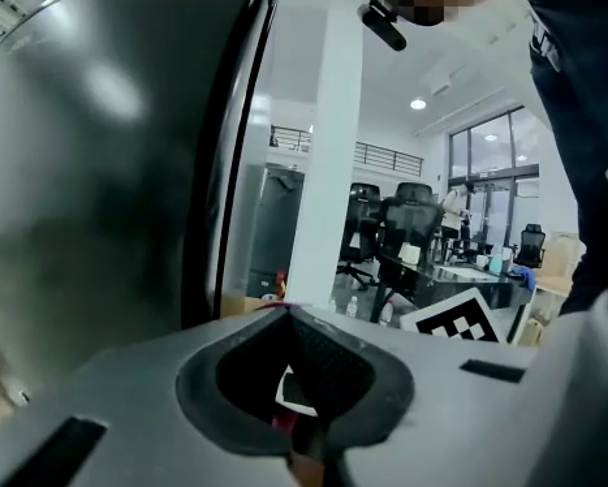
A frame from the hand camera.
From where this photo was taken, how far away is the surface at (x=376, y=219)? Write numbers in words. Two hundred eleven centimetres.
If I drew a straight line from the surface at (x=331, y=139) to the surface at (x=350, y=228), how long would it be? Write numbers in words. One hundred thirty-two centimetres.
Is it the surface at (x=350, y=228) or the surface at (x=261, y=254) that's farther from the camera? The surface at (x=350, y=228).
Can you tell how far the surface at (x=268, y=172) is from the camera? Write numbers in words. One hundred thirty-four centimetres.
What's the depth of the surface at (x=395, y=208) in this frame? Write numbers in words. One hundred seventy-six centimetres.
